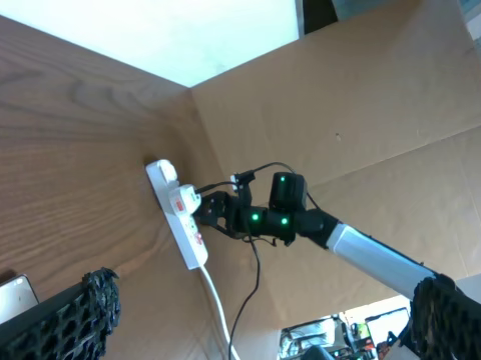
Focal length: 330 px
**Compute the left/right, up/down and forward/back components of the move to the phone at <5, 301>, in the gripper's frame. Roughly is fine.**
The gripper should go 8 in left, 5 in down and 5 in forward.

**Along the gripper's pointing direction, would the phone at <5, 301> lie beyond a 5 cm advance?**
Yep

